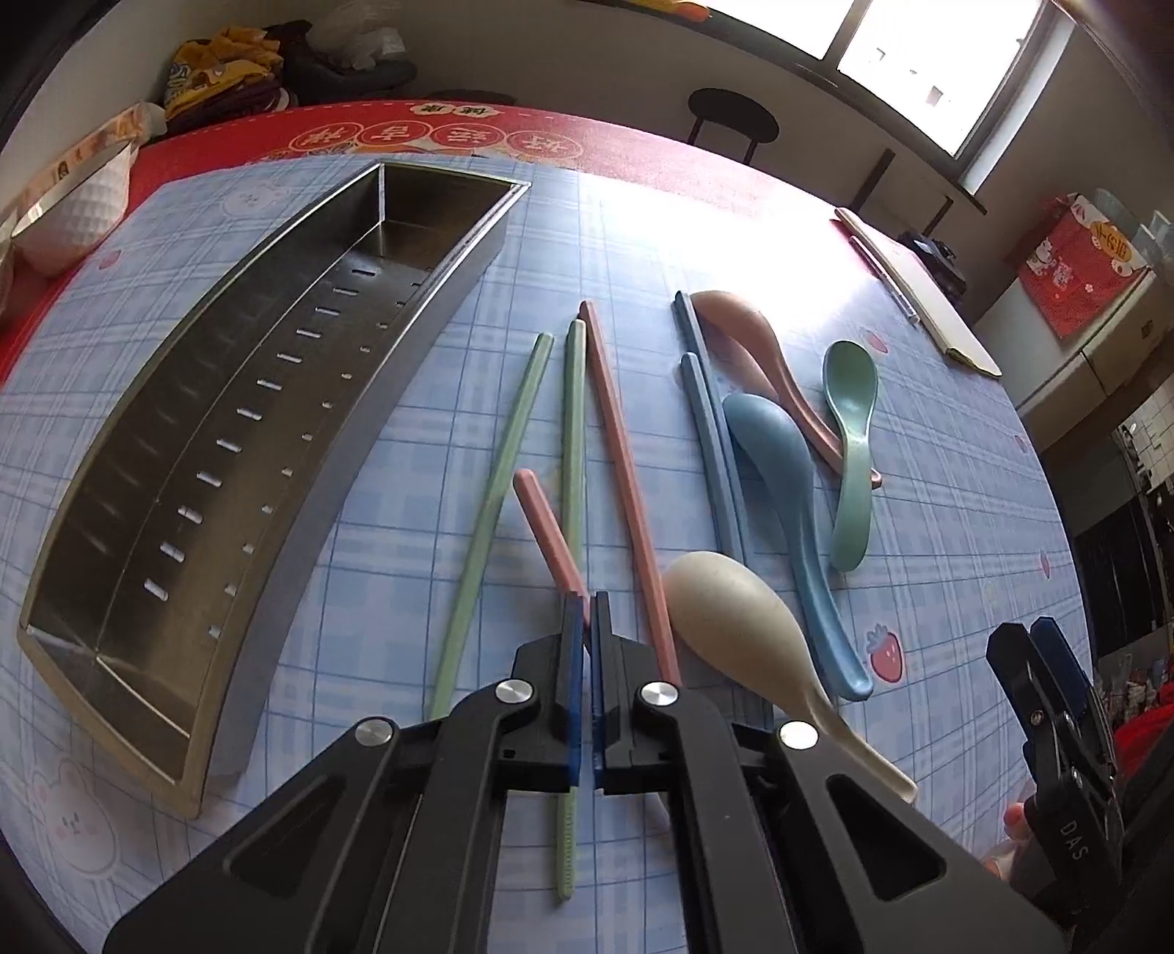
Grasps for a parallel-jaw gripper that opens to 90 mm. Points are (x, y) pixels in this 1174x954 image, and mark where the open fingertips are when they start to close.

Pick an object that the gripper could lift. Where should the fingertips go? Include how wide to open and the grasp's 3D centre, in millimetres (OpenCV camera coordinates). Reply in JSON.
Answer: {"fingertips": [[801, 439], [878, 480]], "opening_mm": 56, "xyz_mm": [131, -14, 203]}

